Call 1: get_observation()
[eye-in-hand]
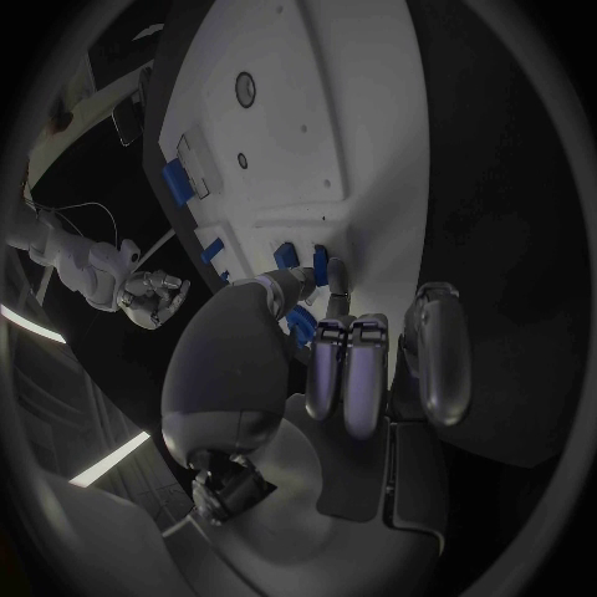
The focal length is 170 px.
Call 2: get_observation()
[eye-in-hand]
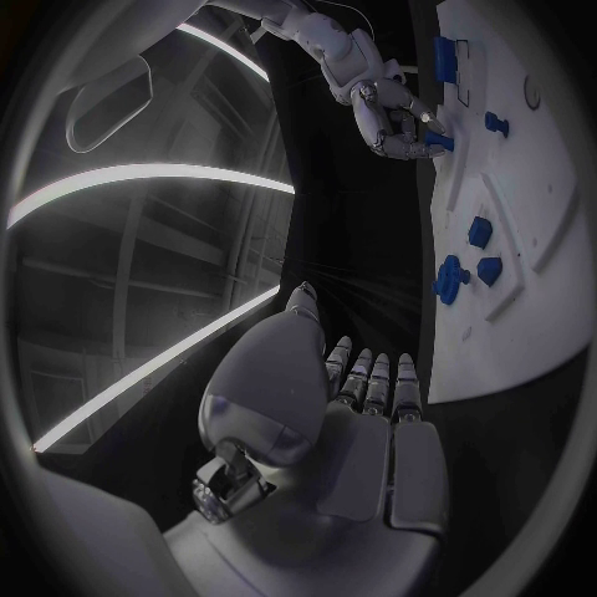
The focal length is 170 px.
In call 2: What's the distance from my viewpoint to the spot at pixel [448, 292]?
approximately 6.2 inches
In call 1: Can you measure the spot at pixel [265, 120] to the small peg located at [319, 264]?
approximately 3.5 inches
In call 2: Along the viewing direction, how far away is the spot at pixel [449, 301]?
approximately 6.2 inches
